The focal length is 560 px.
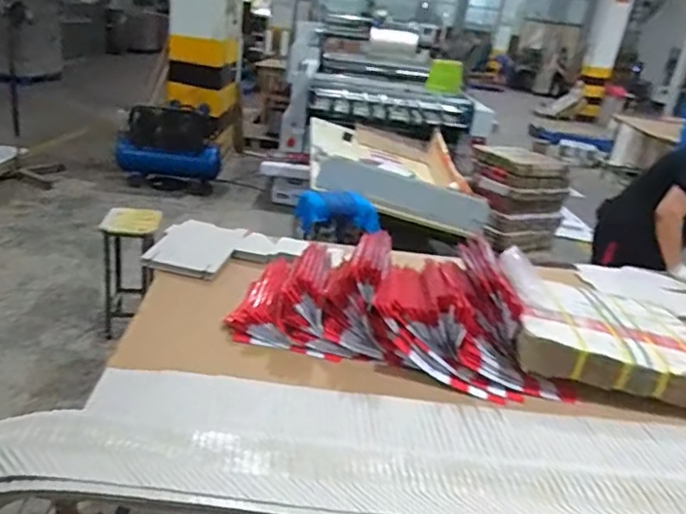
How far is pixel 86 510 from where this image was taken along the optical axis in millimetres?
1041

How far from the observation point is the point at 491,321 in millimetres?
1407

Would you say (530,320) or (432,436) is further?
(530,320)

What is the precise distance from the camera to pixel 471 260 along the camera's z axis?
5.319ft

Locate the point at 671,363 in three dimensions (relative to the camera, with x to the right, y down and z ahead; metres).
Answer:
(0.753, 0.246, 1.356)

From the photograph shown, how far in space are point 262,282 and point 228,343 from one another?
0.228 meters

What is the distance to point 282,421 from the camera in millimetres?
1110

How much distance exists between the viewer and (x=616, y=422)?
1.290 m

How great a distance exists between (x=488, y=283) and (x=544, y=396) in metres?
0.294

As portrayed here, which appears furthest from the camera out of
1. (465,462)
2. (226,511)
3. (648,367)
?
(648,367)

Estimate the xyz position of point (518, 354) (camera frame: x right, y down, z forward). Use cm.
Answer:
(40.9, 23.0, 135.3)

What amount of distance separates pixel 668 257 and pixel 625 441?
1150 mm

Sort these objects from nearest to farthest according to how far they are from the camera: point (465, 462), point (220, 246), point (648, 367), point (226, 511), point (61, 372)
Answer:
point (226, 511) → point (465, 462) → point (648, 367) → point (220, 246) → point (61, 372)

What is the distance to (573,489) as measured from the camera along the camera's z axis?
1.054m

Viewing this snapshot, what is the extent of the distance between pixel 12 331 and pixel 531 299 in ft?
6.396

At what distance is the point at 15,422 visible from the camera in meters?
0.968

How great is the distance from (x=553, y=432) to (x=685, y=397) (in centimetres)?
38.9

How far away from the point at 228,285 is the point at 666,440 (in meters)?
1.085

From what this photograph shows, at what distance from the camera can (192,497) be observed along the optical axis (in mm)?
875

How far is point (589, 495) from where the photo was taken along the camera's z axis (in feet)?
3.423

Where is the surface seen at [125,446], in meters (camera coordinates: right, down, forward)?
(-0.376, 0.327, 0.942)

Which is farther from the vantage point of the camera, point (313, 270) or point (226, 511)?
point (313, 270)

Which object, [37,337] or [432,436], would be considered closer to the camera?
[432,436]
